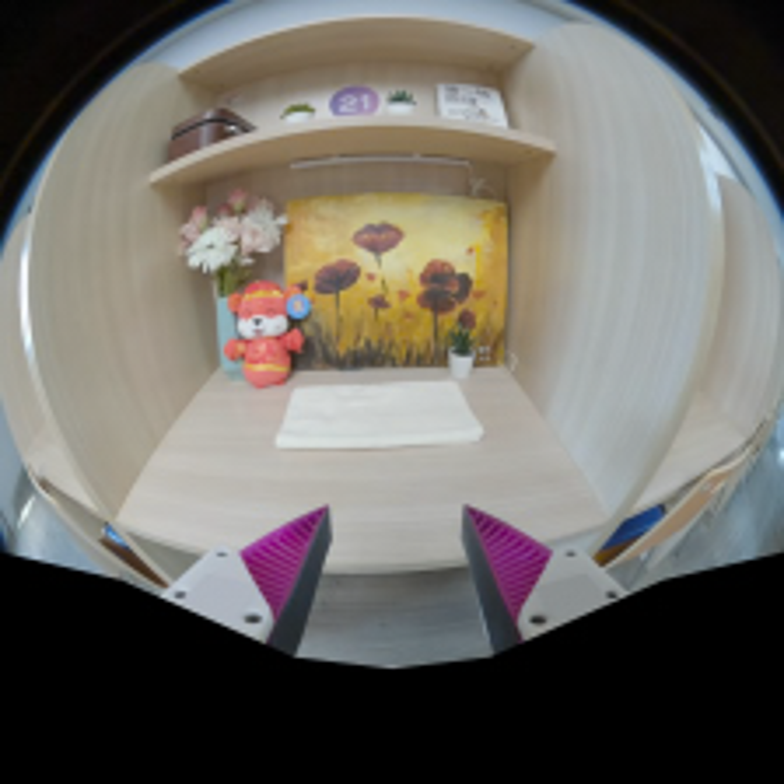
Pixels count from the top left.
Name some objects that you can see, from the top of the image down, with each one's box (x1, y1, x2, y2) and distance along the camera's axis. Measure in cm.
1. pink and white flowers: [178, 189, 287, 298]; 48.7 cm
2. yellow flower painting: [284, 192, 508, 368]; 61.8 cm
3. red plush toy: [224, 280, 304, 388]; 58.4 cm
4. light blue vase: [217, 298, 242, 378]; 58.0 cm
5. small potted plant: [448, 308, 476, 378]; 63.6 cm
6. folded white cloth: [276, 382, 483, 448]; 52.5 cm

